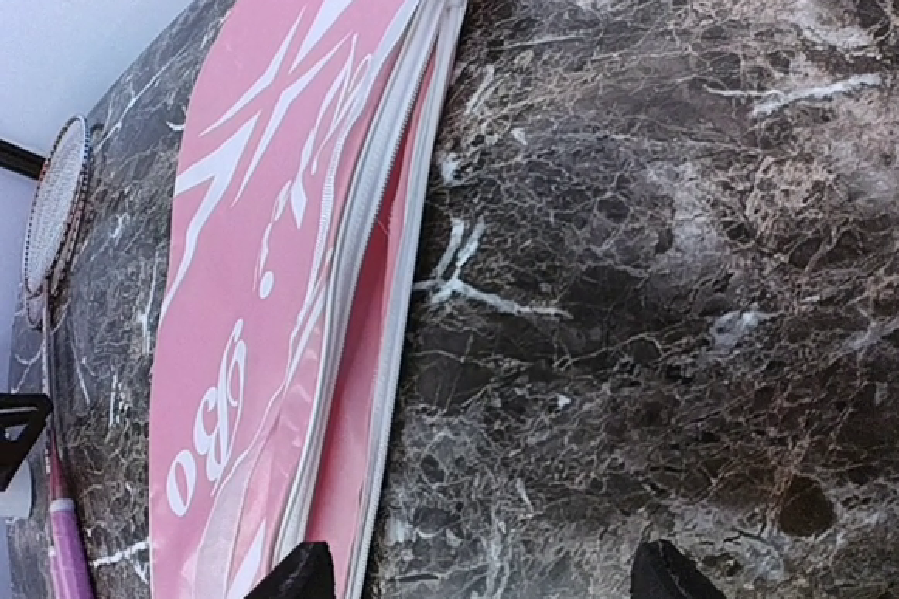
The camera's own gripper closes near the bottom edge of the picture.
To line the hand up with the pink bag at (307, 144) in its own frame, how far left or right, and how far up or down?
Move 8 centimeters to the left and 5 centimeters up.

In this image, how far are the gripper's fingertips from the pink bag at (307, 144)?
20 centimeters away.

